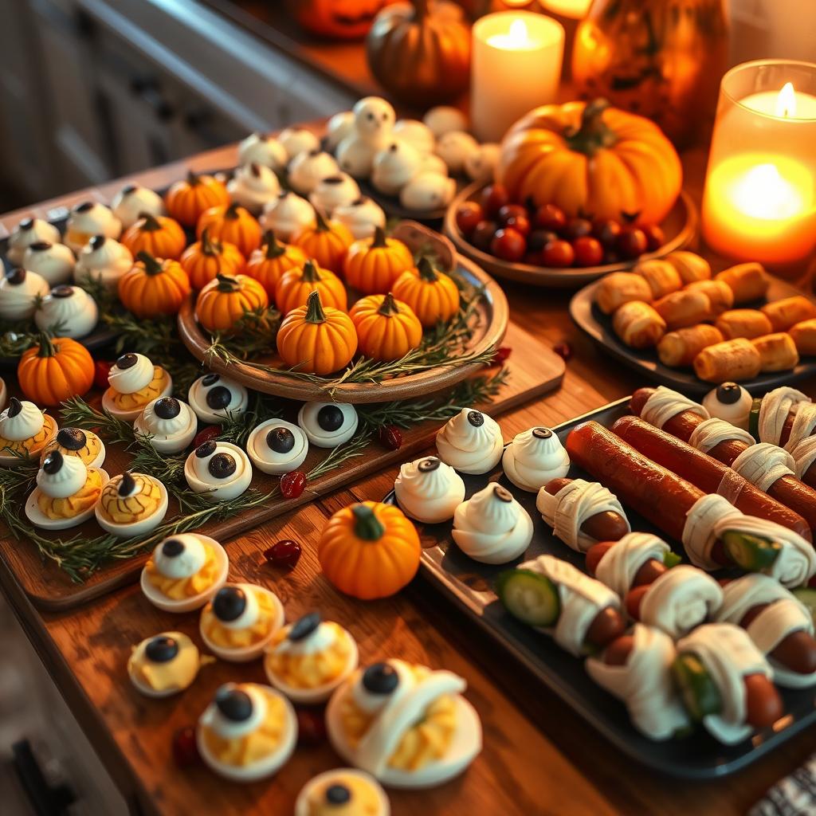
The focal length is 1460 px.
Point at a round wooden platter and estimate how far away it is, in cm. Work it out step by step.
Location: (386, 387)
Opposite edges: (213, 370), (507, 307)
Size in the image = √((507 − 213)² + (370 − 307)²) = 301 px
Physical size ≈ 21.2 cm
Distance from the camera = focal length × physical size ÷ size in the image = 1460 × 21.2 ÷ 301 = 102.8 cm
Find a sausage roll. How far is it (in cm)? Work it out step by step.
Location: (728, 362)
Opposite edges: (694, 366), (760, 357)
Size in the image = √((760 − 694)² + (366 − 357)²) = 67 px
Physical size ≈ 4.8 cm
Distance from the camera = focal length × physical size ÷ size in the image = 1460 × 4.8 ÷ 67 = 104.6 cm
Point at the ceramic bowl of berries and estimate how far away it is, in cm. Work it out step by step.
Location: (556, 237)
Opposite edges: (444, 230), (688, 242)
Size in the image = √((688 − 444)² + (242 − 230)²) = 244 px
Physical size ≈ 19.6 cm
Distance from the camera = focal length × physical size ÷ size in the image = 1460 × 19.6 ÷ 244 = 117.3 cm
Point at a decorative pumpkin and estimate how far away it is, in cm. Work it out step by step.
Location: (590, 163)
Opposite edges: (503, 145), (682, 179)
Size in the image = √((682 − 503)² + (179 − 145)²) = 182 px
Physical size ≈ 14.8 cm
Distance from the camera = focal length × physical size ÷ size in the image = 1460 × 14.8 ÷ 182 = 118.7 cm
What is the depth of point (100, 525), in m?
0.966
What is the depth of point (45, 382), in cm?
104.1
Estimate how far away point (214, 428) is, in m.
1.023
